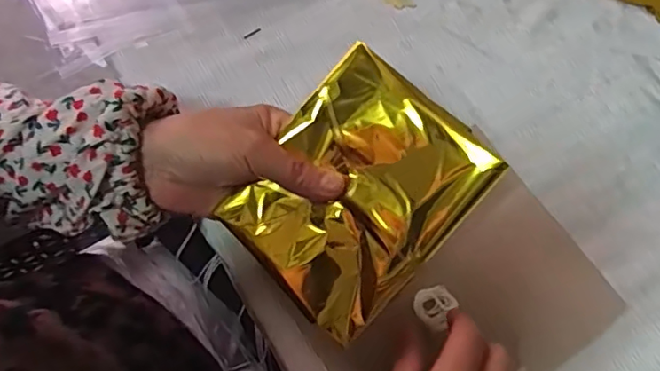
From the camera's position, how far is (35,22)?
126.1cm

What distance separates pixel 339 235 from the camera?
0.318m

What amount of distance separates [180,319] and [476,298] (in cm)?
28.5

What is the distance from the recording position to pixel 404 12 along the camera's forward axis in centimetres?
43.4

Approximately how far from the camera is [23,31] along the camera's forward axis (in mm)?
1263

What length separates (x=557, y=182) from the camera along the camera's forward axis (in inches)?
15.90

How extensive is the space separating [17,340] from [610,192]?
403 mm

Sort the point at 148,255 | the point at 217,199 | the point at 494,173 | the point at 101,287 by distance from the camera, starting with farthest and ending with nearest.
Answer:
the point at 148,255 → the point at 101,287 → the point at 217,199 → the point at 494,173

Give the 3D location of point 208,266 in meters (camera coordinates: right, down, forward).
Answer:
(-0.112, 0.075, 0.508)

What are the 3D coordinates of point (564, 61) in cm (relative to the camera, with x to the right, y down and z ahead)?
(18.4, -9.7, 43.0)

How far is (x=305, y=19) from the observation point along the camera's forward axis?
1.383 ft

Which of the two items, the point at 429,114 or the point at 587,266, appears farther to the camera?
the point at 587,266

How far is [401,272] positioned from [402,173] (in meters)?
0.056

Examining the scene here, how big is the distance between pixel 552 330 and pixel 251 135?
24.2cm

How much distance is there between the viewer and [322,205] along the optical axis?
1.048 ft

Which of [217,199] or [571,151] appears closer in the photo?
[217,199]

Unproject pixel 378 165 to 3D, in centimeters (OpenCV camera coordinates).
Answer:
(2.7, -1.1, 30.9)

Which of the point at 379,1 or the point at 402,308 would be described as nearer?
the point at 402,308

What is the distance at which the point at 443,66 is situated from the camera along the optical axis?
16.72 inches

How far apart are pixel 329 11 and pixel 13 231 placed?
33.0 cm

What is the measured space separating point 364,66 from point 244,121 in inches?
2.97

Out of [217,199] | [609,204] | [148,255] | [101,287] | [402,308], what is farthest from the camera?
[148,255]

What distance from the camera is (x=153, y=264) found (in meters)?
0.539
